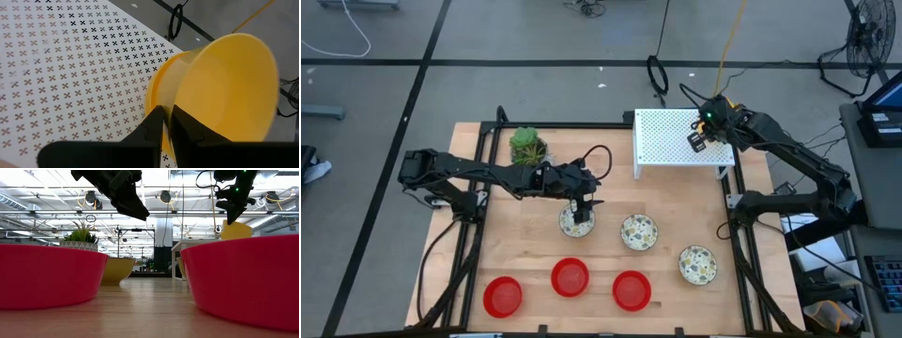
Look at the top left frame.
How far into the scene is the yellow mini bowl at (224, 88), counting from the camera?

about 16 centimetres

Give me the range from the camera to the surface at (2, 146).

about 14 centimetres

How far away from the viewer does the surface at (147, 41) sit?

about 22 centimetres

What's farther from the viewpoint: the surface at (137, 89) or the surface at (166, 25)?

the surface at (166, 25)

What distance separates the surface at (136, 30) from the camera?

about 22 centimetres

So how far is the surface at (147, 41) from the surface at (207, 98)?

about 12 centimetres

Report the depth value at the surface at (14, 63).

about 16 centimetres

